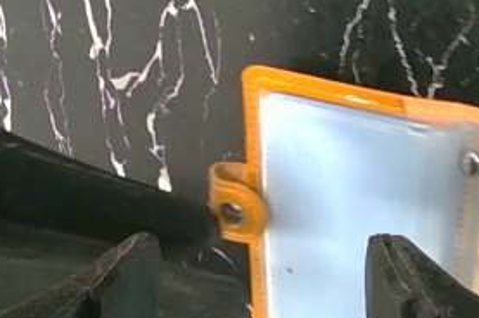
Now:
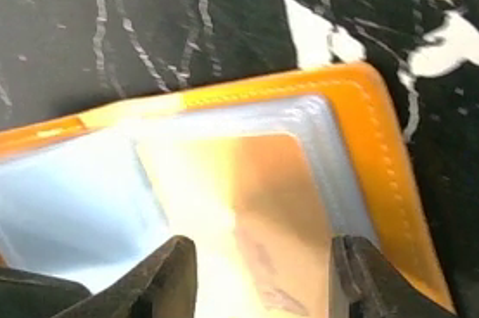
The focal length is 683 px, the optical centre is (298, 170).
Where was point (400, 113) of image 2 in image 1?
out of view
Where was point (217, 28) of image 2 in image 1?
out of view
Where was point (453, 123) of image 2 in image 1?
out of view
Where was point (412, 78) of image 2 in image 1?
out of view
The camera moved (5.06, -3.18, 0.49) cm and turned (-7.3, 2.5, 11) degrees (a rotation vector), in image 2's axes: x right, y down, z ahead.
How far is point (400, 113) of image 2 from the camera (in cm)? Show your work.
In image 1: out of view, so can't triangulate
Estimated depth ≈ 13.9 cm
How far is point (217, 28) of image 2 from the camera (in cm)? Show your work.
In image 1: out of view, so can't triangulate
Estimated depth ≈ 15.6 cm
